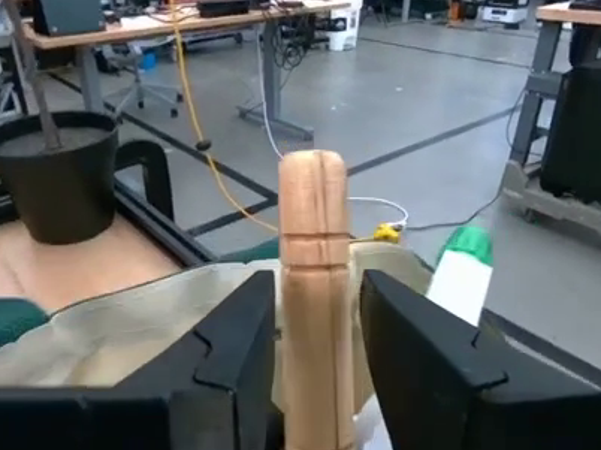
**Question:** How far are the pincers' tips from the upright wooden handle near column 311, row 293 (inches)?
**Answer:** 0.1 inches

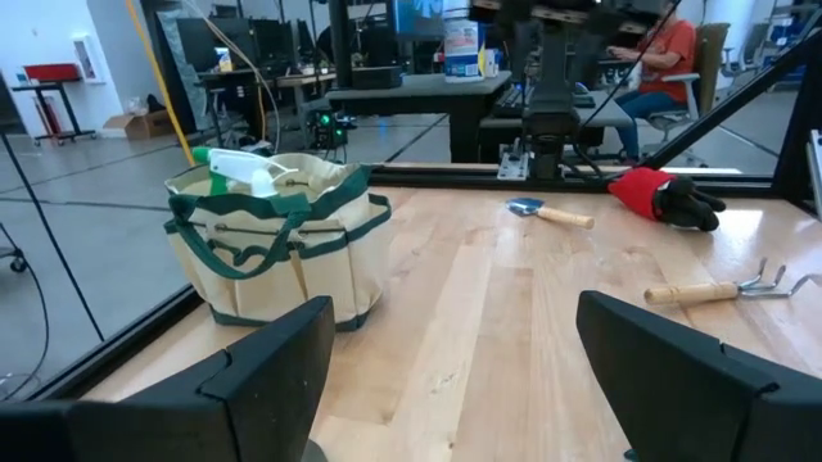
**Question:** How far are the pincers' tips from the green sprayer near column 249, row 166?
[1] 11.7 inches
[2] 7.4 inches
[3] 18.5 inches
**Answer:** 1

